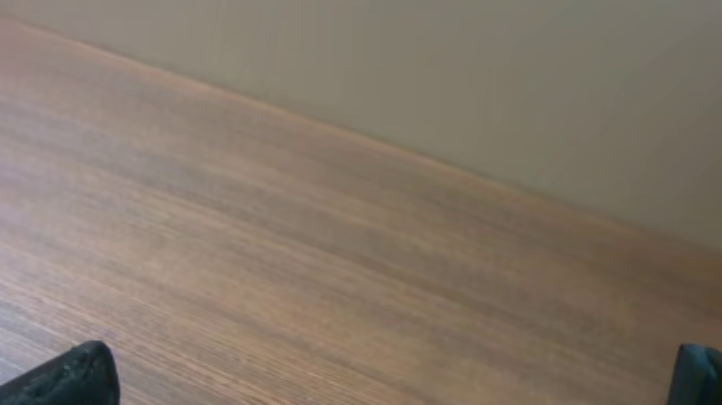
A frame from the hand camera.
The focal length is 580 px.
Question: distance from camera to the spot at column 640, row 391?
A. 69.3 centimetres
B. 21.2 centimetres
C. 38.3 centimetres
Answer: C

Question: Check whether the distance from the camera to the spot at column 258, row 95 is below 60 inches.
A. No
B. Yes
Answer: B

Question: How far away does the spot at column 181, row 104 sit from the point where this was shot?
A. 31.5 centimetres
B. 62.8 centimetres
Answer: B

